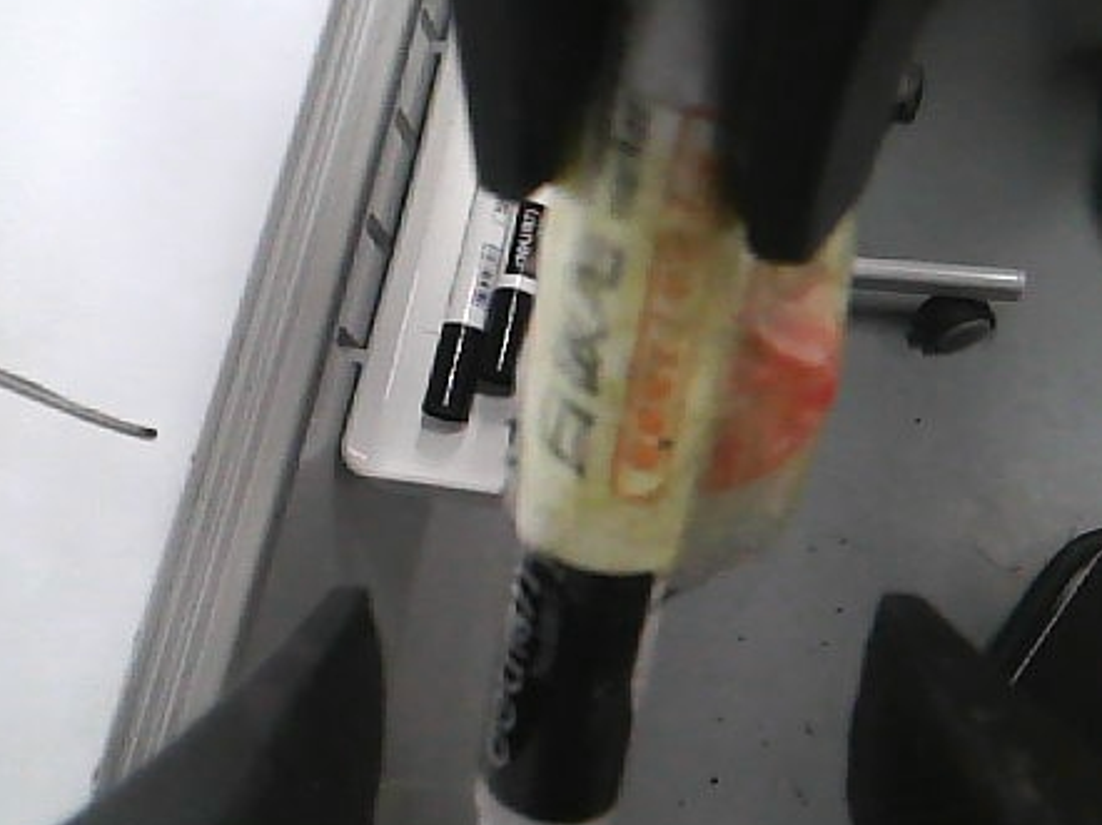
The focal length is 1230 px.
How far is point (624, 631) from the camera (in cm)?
10.9
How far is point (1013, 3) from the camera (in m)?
1.231
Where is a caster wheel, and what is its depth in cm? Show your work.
Location: (948, 315)
Edges: (911, 325), (996, 325)
Size in pixels = 996 - 911 = 85 px
Real size ≈ 7.3 cm
Depth = focal length · real size / size in pixels = 1230 · 7.3 / 85 = 105.6 cm
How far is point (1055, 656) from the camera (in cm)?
89.7
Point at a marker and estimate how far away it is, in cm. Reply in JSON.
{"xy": [572, 706], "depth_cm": 11.1}
